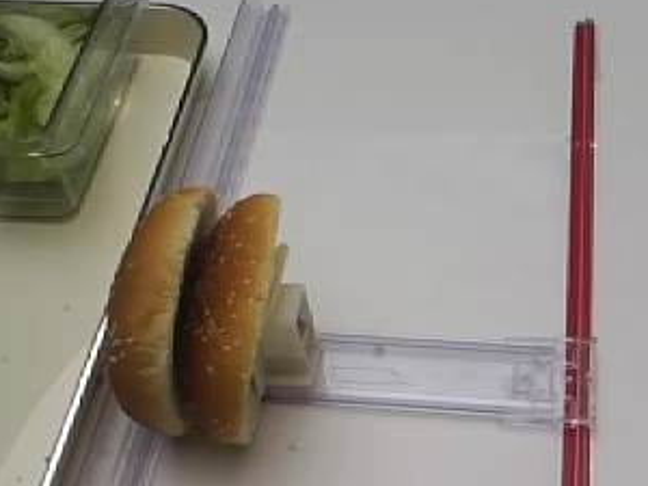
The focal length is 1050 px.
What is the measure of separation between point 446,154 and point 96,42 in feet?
0.558

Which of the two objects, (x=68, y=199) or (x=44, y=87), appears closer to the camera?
(x=68, y=199)

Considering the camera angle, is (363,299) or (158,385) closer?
(158,385)

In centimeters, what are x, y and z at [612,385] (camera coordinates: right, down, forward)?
(11.2, 5.5, 40.0)

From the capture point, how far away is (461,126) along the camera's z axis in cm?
50.7

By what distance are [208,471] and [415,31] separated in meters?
0.272

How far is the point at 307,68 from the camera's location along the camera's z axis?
1.797 feet

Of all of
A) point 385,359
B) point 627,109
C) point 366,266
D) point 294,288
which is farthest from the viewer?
point 627,109

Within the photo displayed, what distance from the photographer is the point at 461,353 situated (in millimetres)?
418

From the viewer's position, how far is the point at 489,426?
1.292 feet

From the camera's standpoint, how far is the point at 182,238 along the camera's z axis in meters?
0.351

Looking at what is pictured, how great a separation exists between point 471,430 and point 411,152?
0.156 metres

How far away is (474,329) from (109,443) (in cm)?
15.0

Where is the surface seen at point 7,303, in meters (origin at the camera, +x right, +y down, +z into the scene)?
(-0.133, 0.026, 0.461)

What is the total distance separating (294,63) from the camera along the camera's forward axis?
1.805 feet

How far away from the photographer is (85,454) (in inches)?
15.77

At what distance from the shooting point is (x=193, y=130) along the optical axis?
0.519 m

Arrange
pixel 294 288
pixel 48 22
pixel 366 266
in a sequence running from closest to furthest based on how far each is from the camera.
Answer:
pixel 294 288 < pixel 366 266 < pixel 48 22

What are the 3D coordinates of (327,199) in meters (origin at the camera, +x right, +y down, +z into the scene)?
(0.002, -0.020, 0.483)

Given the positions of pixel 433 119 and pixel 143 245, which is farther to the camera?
pixel 433 119

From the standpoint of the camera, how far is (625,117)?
0.499 m

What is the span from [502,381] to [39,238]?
0.217 metres

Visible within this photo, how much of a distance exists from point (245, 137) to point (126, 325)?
0.627ft
